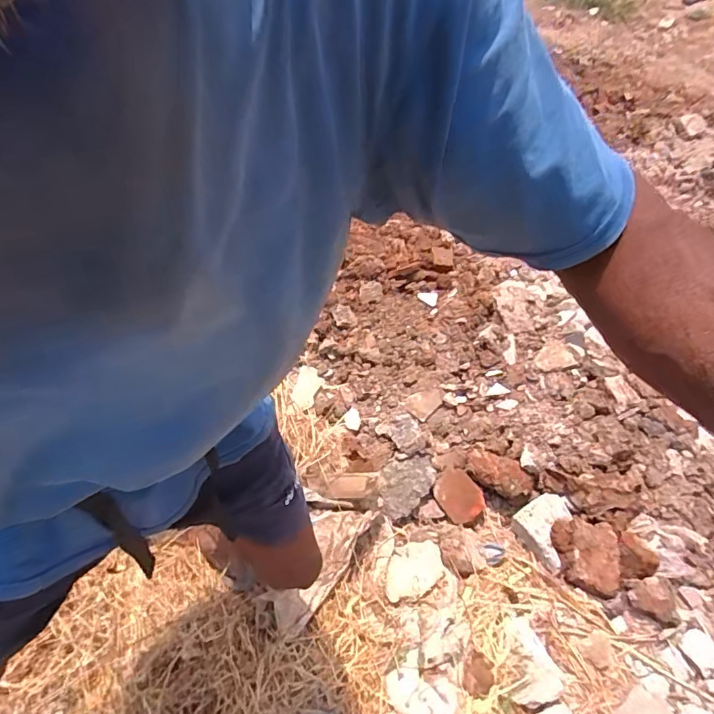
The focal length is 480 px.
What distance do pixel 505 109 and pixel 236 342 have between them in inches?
7.92

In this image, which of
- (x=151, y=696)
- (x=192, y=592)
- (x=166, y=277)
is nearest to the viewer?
(x=166, y=277)

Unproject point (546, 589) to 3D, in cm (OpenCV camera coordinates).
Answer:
(46.1, 56.5, 116.2)

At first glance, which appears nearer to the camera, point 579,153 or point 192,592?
point 579,153

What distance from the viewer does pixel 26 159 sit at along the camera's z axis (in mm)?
150

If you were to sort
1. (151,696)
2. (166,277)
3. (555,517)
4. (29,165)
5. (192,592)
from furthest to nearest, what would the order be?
(555,517) > (192,592) > (151,696) > (166,277) > (29,165)

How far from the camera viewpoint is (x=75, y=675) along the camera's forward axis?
0.964 metres

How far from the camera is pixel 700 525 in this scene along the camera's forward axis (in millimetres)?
1222

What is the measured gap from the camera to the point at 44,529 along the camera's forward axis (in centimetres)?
42.7

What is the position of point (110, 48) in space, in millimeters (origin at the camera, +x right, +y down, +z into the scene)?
(-75, -94, 148)

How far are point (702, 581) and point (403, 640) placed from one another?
74.1 cm

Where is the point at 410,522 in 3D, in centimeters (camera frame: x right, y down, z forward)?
(14.3, 44.2, 128.0)

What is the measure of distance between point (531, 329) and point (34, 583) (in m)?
1.458

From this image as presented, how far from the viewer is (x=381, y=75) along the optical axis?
8.44 inches

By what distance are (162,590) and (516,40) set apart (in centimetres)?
113.1

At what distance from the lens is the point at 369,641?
103.9cm

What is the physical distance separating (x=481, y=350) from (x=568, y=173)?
1.362 m

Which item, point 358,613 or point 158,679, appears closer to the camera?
point 158,679

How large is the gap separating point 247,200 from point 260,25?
7.2 centimetres

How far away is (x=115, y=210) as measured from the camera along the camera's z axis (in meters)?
0.181

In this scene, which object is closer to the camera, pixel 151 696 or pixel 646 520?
pixel 151 696

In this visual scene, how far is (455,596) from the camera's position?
112.4 centimetres

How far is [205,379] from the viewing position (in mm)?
320
